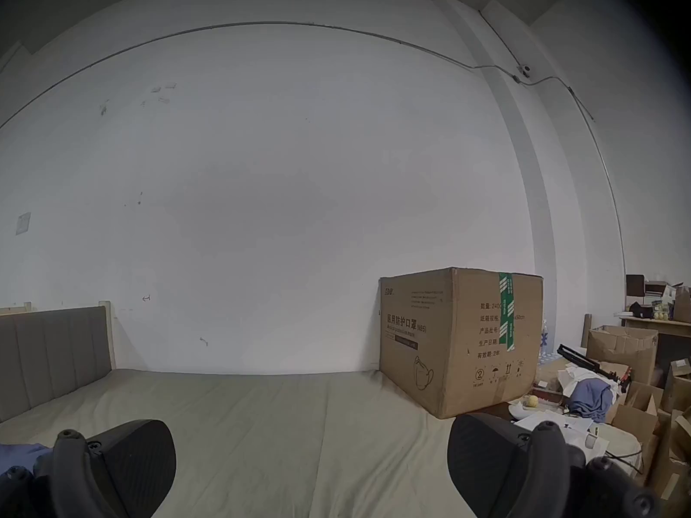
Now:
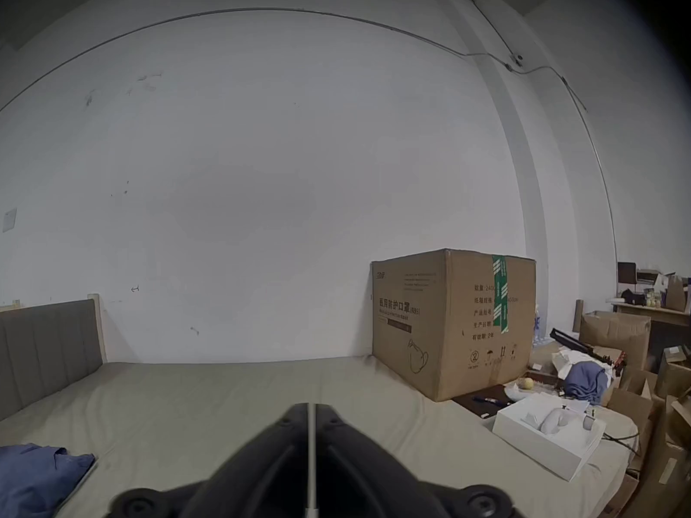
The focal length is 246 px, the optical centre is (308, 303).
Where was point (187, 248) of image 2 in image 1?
[199, 260]
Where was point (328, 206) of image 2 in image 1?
[338, 222]
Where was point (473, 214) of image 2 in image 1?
[482, 230]
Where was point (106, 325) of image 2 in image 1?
[116, 332]
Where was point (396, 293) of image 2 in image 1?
[404, 310]
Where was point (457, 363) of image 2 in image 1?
[462, 381]
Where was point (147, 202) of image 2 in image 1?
[160, 214]
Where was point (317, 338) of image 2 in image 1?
[324, 353]
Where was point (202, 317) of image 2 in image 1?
[212, 329]
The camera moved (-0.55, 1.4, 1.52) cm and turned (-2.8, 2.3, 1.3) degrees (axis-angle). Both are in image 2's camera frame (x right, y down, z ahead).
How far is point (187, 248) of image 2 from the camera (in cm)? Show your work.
In image 1: (199, 260)
Lens distortion: too large to triangulate
Depth by eye ≈ 111.9 cm
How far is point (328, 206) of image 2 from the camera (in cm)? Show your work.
In image 1: (338, 222)
Lens distortion: small
Without the rotation = (338, 222) rotated by (2.8, -2.3, -1.3) degrees = (326, 208)
Disparity in x = 326 − 328 = -2 px, too small to triangulate
Depth by eye ≈ 120.3 cm
